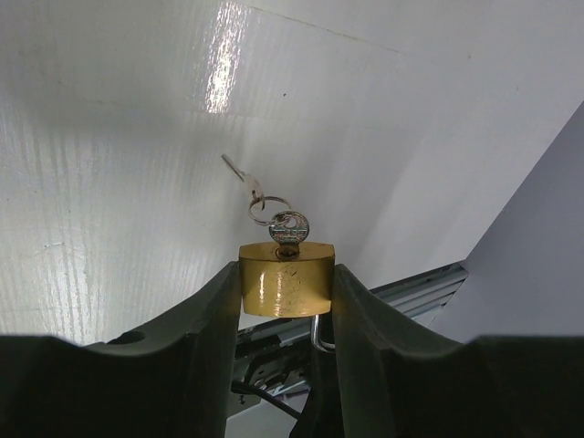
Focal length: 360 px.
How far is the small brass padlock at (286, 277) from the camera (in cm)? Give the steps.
True span ≈ 4.1 cm
Edge pixels: (286, 212), (286, 317)
Span in pixels = 317 - 212 = 105 px
Distance from the camera = focal length · true span / span in pixels = 360 · 4.1 / 105 = 14.1 cm
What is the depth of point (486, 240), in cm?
56.1
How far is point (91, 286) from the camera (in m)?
0.192
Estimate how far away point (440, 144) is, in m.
0.293
